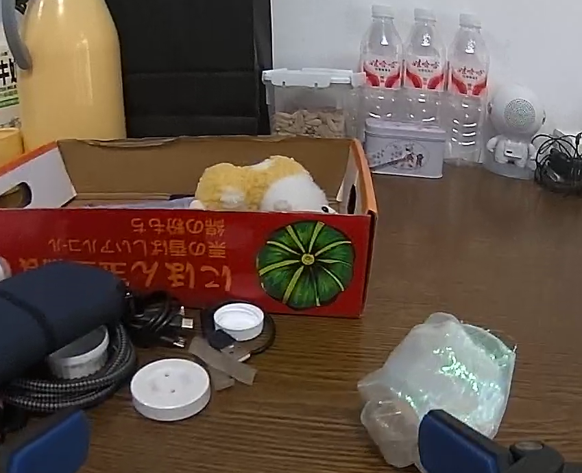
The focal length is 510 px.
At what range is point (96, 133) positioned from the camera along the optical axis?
600 millimetres

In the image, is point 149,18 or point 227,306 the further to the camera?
point 149,18

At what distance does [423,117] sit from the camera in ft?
2.31

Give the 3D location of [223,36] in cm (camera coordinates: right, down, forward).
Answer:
(-8.5, -27.0, 64.3)

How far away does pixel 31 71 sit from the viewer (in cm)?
54.4

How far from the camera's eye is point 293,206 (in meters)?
0.39

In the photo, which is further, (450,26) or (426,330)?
(450,26)

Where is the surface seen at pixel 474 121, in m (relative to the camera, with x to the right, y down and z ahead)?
(0.267, -0.171, 0.702)

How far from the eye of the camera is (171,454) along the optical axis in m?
0.21

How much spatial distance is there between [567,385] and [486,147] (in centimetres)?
53.6

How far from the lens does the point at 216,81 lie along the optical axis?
0.67 meters

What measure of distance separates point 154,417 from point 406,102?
59.6cm

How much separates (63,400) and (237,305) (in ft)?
0.42

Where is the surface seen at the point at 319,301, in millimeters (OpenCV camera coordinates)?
(18, 41, 318)

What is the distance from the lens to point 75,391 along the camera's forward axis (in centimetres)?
22.9

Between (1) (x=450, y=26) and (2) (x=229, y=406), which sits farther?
(1) (x=450, y=26)

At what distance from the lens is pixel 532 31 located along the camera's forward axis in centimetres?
67.7

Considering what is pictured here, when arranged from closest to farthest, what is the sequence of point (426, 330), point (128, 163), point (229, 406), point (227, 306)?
1. point (426, 330)
2. point (229, 406)
3. point (227, 306)
4. point (128, 163)

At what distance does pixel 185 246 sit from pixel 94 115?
0.37m

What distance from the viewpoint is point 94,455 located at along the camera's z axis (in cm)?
20.6

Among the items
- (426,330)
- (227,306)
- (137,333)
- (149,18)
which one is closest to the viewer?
(426,330)

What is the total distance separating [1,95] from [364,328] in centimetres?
64.0

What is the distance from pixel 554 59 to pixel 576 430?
651 mm
